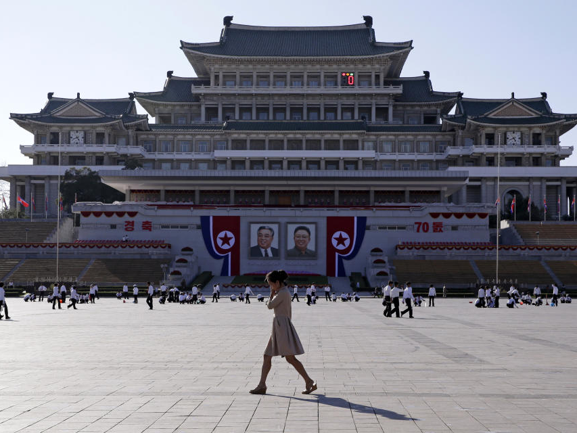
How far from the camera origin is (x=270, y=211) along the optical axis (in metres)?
66.5

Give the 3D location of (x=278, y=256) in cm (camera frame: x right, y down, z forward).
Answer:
(-101, 395, 6514)

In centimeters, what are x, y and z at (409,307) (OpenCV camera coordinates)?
(517, 389, 2784)

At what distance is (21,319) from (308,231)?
1608 inches

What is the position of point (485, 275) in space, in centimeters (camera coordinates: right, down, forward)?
(1710, 514, 5654)

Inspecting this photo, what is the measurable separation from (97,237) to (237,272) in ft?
52.3

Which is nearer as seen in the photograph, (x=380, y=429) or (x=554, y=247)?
(x=380, y=429)

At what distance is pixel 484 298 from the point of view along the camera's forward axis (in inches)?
1496

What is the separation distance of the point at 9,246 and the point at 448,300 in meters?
41.1

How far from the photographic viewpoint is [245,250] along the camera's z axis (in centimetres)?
6549

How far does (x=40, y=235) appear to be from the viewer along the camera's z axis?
68.7 meters

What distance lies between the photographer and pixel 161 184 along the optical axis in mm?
74725

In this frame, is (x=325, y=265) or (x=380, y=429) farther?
(x=325, y=265)

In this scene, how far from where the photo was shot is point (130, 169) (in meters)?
77.4

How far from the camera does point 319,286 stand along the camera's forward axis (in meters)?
55.4

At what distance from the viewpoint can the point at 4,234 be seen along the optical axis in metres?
68.6

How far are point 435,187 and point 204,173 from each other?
26.4m

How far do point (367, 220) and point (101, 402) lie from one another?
58333 millimetres

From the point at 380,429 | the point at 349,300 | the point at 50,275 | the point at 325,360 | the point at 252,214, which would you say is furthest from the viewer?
the point at 252,214

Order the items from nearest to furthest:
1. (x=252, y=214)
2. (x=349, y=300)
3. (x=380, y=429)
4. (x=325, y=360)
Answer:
(x=380, y=429) < (x=325, y=360) < (x=349, y=300) < (x=252, y=214)

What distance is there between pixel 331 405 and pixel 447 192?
233 ft

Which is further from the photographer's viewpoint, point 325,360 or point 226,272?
point 226,272

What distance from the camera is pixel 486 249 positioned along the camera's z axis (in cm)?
6195
